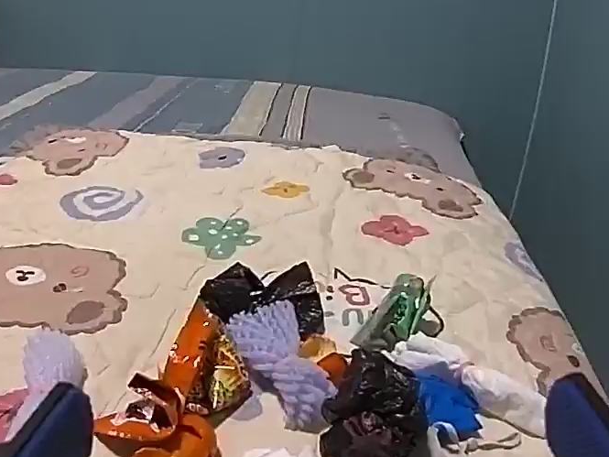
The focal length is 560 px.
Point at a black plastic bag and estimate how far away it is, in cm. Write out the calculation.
Position in the image: (372, 408)
Edge pixels: (322, 412), (423, 412)
Apparent size = 423 - 322 = 101 px
True size ≈ 6.9 cm
Distance = focal length · true size / apparent size = 560 · 6.9 / 101 = 38.3 cm
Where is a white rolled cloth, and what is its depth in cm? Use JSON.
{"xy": [500, 382], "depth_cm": 42.2}
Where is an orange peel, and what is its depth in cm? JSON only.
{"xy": [173, 452], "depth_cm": 34.3}
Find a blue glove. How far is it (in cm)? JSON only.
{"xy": [447, 396], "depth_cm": 42.5}
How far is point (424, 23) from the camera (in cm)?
179.3
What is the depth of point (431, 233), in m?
0.736
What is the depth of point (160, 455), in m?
0.339
